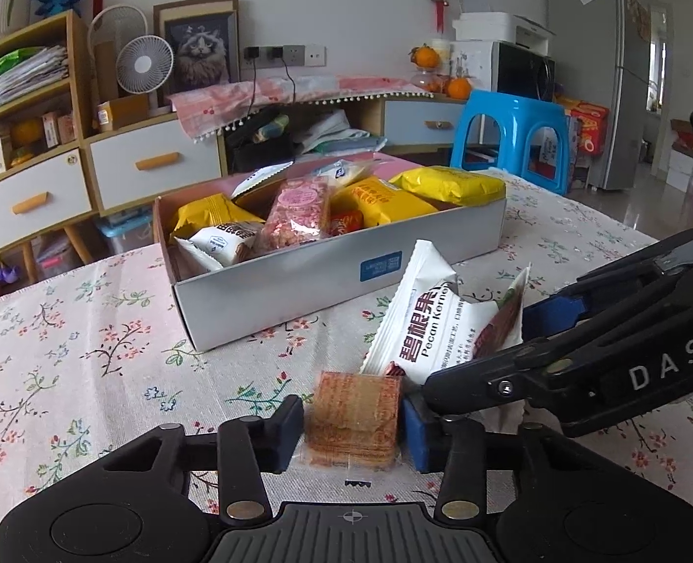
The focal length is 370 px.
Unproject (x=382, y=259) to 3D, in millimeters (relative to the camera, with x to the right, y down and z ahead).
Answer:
(23, -14, 233)

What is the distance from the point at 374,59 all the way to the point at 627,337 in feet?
5.027

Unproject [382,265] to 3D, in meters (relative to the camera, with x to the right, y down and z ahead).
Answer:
(0.023, -0.011, 0.236)

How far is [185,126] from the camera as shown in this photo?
870 mm

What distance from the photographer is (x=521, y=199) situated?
17.15 inches

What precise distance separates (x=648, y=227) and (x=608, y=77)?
2.776ft

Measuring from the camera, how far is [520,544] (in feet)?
0.145

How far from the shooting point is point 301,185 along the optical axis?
269 millimetres

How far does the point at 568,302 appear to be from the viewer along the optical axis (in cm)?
16.3

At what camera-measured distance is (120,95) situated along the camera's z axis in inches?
33.37

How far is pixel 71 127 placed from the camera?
78.7 centimetres

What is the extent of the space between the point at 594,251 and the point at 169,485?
382 millimetres

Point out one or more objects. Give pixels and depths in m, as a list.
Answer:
- tablecloth (107, 339): 0.209 m
- brown cracker pack (351, 428): 0.128 m
- box (333, 279): 0.221 m

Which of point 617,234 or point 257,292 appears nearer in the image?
point 257,292

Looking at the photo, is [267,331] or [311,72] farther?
[311,72]

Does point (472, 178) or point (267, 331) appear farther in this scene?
point (472, 178)

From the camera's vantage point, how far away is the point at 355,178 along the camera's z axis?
0.305 metres
